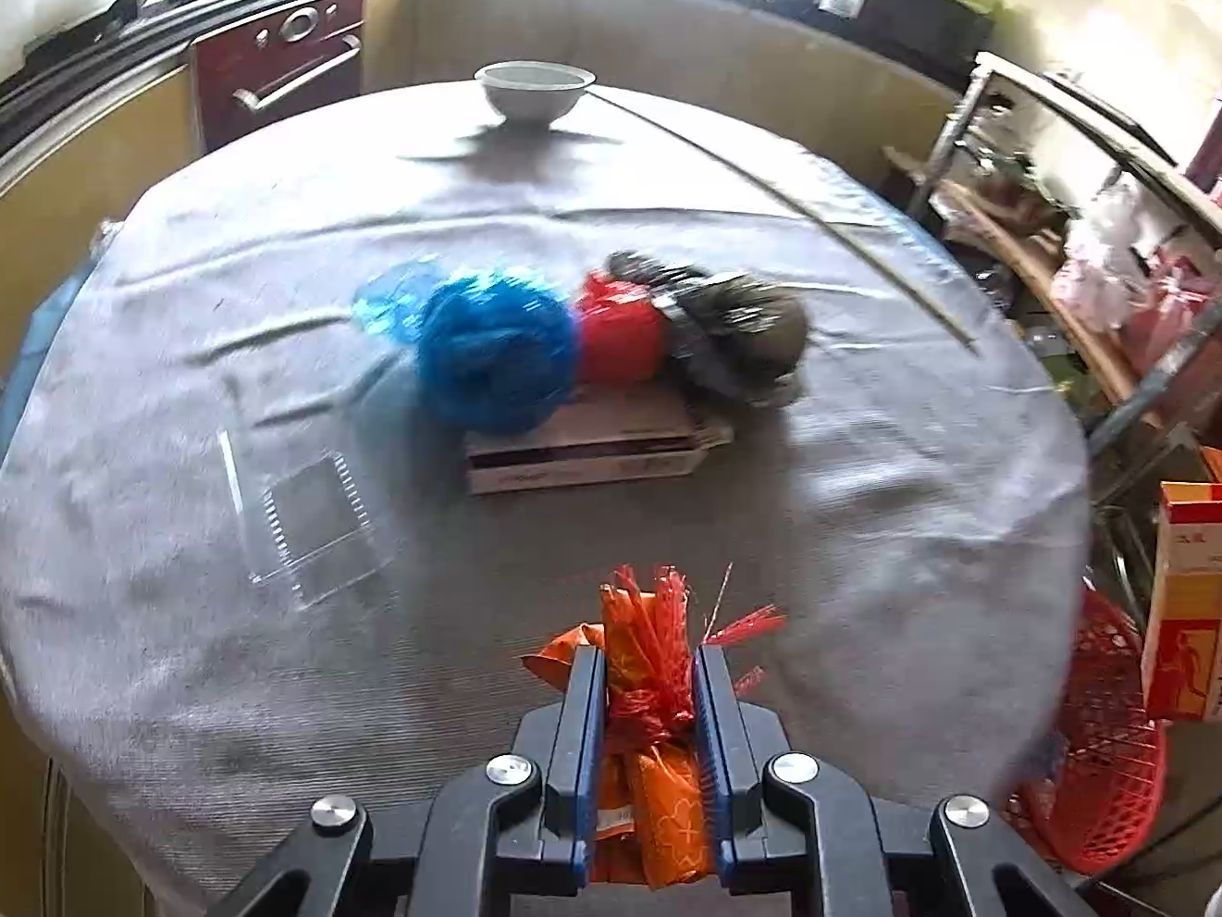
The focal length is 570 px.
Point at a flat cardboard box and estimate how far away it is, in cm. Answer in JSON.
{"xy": [592, 441], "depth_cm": 24.7}
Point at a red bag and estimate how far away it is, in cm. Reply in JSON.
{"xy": [620, 330], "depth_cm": 22.2}
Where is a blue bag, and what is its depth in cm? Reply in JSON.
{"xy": [495, 349], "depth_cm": 19.9}
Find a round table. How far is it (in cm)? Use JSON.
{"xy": [180, 529], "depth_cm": 19.5}
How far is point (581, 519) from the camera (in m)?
0.244
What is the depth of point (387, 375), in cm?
26.5
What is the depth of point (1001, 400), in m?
0.385
